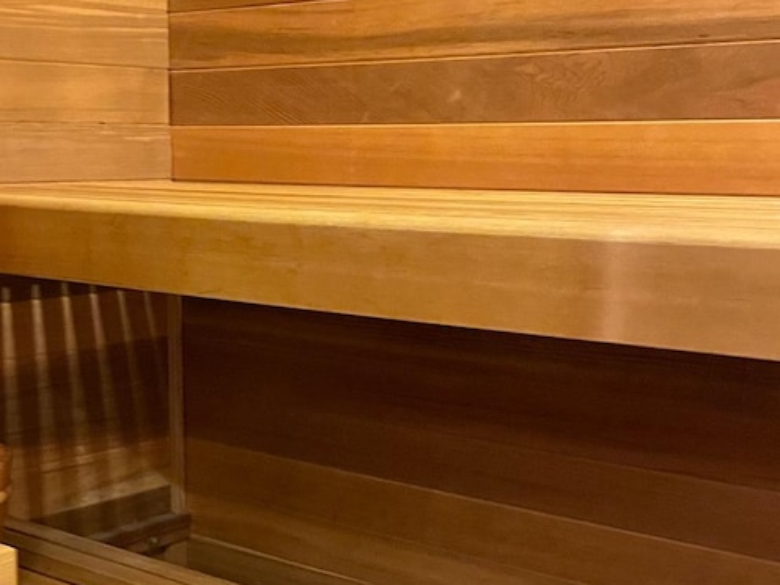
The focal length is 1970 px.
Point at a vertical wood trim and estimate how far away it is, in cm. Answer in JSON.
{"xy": [176, 406], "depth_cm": 353.6}
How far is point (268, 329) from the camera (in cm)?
336.8
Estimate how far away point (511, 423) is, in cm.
305.6
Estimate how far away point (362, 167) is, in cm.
311.0
